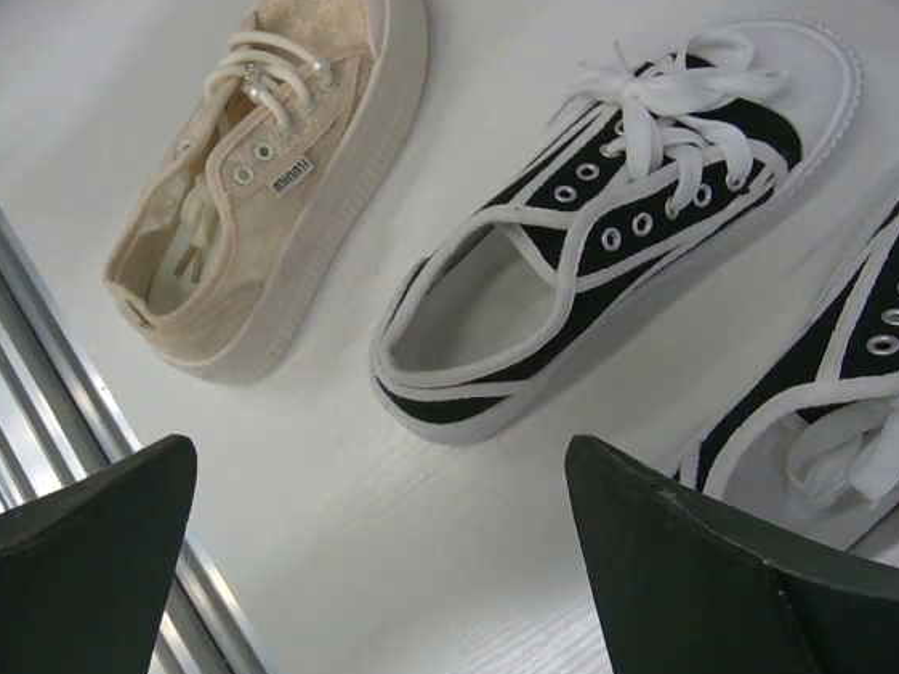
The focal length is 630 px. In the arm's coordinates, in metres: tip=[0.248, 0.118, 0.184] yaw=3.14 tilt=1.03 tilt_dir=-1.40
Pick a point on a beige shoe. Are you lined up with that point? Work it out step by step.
Beige shoe: pixel (242, 220)
Going straight down, the gripper lands at: (475, 454)
Error right in the image ≈ -0.096 m
Error up in the image ≈ 0.106 m
Image right, in the arm's axes = (cos(yaw), sin(yaw)) = (cos(3.14), sin(3.14)) = (-1.000, 0.002)
Image up, in the arm's axes = (-sin(yaw), cos(yaw)) = (-0.002, -1.000)
Move = error right × image right + error up × image up = -0.096 × (-1.000, 0.002) + 0.106 × (-0.002, -1.000) = (0.096, -0.106) m
New position = tip + move = (0.248, 0.118) + (0.096, -0.106) = (0.344, 0.012) m
Length of the move = √(0.096² + (-0.106)²) = 0.143 m
Lined up (within 0.02 m)? 0.143 ≥ 0.02, so no
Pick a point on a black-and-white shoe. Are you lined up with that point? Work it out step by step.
Black-and-white shoe: pixel (677, 152)
Going straight down, the gripper lands at: (475, 454)
Error right in the image ≈ 0.089 m
Error up in the image ≈ 0.116 m
Image right, in the arm's axes = (cos(yaw), sin(yaw)) = (cos(3.14), sin(3.14)) = (-1.000, 0.002)
Image up, in the arm's axes = (-sin(yaw), cos(yaw)) = (-0.002, -1.000)
Move = error right × image right + error up × image up = 0.089 × (-1.000, 0.002) + 0.116 × (-0.002, -1.000) = (-0.089, -0.116) m
New position = tip + move = (0.248, 0.118) + (-0.089, -0.116) = (0.159, 0.002) m
Length of the move = √((-0.089)² + (-0.116)²) = 0.146 m
Lined up (within 0.02 m)? 0.146 ≥ 0.02, so no
